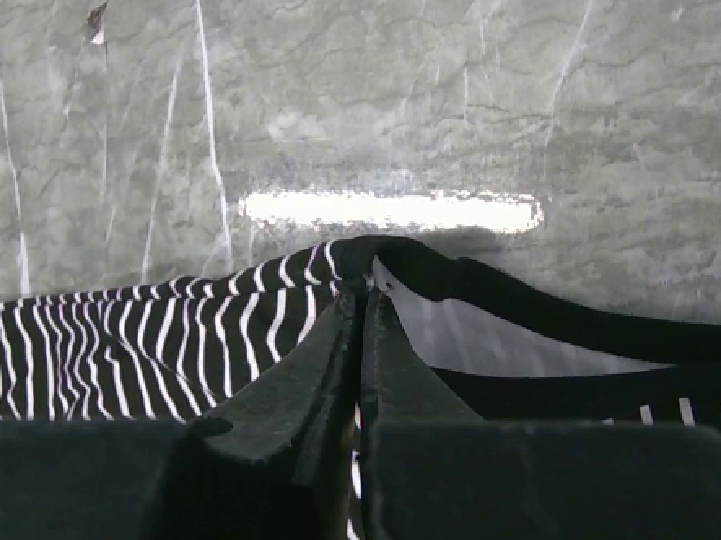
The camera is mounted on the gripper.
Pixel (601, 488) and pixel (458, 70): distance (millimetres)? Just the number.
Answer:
157
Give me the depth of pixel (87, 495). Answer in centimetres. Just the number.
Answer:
3.3
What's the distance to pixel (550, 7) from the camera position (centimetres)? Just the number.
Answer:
16.1
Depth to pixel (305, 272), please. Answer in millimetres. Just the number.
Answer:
196
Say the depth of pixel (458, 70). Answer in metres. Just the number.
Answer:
0.173
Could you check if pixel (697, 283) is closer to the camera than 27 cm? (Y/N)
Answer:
Y.
